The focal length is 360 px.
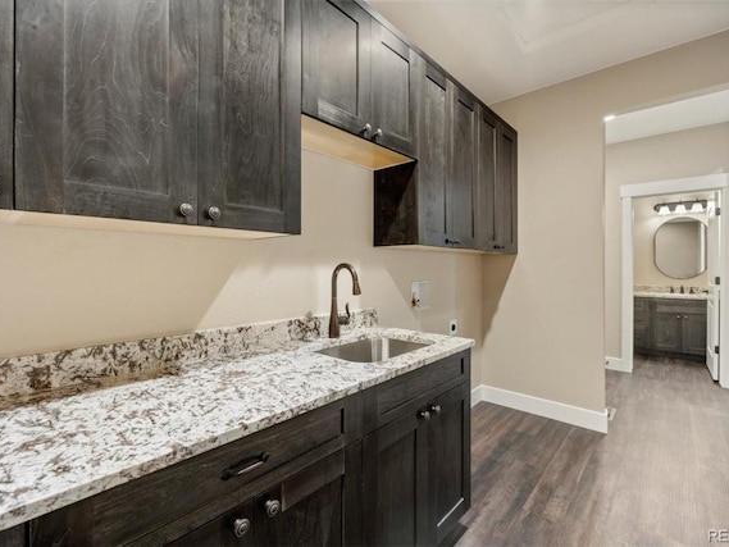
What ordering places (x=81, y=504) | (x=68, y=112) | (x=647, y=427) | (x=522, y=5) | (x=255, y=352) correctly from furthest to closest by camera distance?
1. (x=647, y=427)
2. (x=522, y=5)
3. (x=255, y=352)
4. (x=68, y=112)
5. (x=81, y=504)

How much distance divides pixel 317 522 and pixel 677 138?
5017mm

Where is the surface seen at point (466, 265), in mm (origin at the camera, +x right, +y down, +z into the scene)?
(880, -66, 3066)

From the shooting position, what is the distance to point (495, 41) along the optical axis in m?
2.26

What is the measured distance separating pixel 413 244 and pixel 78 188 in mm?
1420

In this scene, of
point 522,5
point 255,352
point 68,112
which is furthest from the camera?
point 522,5

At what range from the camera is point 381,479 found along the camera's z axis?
4.01 feet

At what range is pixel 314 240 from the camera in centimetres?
185

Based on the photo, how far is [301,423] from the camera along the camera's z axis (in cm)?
98

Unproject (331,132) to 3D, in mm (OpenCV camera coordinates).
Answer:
(-138, -599, 1555)

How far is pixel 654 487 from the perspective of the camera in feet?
6.39

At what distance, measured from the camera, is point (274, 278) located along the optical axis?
5.49 feet

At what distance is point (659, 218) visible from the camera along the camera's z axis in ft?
16.5

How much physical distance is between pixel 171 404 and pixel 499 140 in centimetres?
269

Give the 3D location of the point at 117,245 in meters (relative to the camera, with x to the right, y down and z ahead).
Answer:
(-0.80, -0.09, 1.23)

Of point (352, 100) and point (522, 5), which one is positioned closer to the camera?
point (352, 100)

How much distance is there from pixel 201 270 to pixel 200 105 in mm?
618

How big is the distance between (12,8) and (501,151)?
269 centimetres

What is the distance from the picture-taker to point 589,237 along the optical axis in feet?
8.80

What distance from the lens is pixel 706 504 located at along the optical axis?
1.80 m

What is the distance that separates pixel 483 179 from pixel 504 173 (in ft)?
1.40

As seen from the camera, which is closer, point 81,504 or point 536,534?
point 81,504

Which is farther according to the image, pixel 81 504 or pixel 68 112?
pixel 68 112
